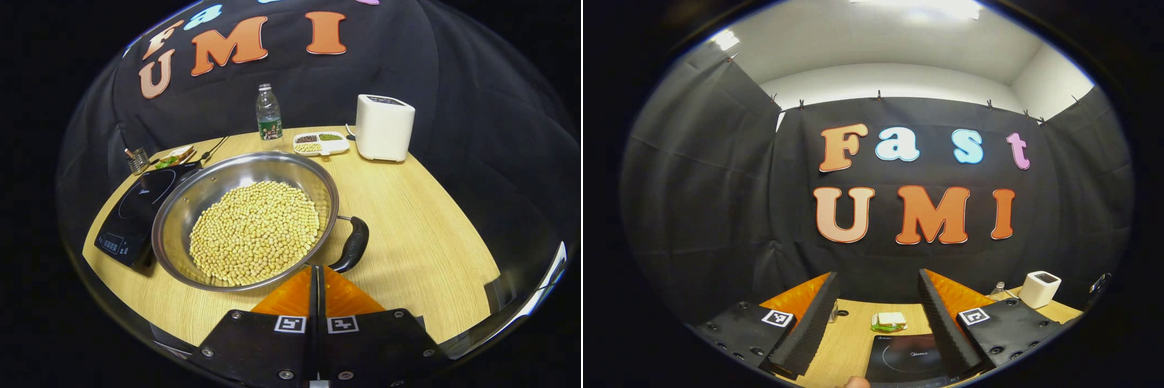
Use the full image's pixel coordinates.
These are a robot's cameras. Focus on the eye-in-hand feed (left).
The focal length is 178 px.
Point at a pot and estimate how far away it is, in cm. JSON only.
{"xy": [182, 209], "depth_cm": 23.2}
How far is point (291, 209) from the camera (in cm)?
26.0
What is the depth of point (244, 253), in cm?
20.2
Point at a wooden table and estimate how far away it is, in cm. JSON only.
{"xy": [422, 237], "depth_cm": 22.5}
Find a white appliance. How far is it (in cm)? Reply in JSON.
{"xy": [383, 126], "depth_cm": 34.0}
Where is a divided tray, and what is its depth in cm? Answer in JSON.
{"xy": [321, 143], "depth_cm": 45.7}
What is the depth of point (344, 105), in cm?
63.1
